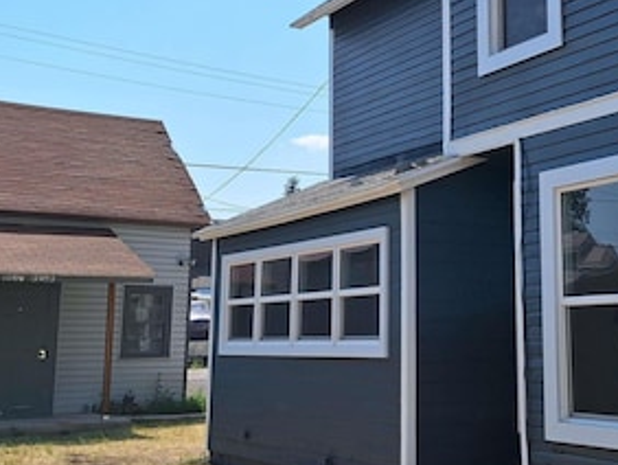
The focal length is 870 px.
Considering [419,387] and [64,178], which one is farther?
[64,178]

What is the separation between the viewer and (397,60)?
10724mm

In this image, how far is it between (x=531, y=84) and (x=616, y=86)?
973 mm

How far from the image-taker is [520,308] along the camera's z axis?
6.91 metres

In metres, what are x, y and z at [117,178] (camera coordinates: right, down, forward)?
(-3.95, -1.13, 18.77)

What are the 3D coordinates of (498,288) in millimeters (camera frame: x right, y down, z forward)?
(1786, 525, 8082)

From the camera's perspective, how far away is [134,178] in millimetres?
18984

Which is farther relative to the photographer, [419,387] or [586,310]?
[419,387]

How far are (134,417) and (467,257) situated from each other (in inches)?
405

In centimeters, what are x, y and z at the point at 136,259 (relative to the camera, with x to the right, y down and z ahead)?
(-304, 48, 1615)

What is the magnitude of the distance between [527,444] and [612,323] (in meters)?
1.26

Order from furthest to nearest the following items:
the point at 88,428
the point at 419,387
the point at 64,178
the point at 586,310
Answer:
the point at 64,178 > the point at 88,428 > the point at 419,387 > the point at 586,310

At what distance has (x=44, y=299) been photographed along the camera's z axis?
16.7 m

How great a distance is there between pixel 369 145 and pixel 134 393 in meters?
8.57

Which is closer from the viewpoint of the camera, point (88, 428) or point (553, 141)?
point (553, 141)

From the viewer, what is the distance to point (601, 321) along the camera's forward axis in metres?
6.22

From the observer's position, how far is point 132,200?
18.2 m

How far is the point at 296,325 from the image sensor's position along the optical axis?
9491 millimetres

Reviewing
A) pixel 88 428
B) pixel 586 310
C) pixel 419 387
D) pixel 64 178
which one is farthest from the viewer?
pixel 64 178

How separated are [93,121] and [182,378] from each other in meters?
6.45

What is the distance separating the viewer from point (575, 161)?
6.44 meters

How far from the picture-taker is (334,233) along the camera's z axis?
8894 millimetres

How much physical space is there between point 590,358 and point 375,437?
239 cm
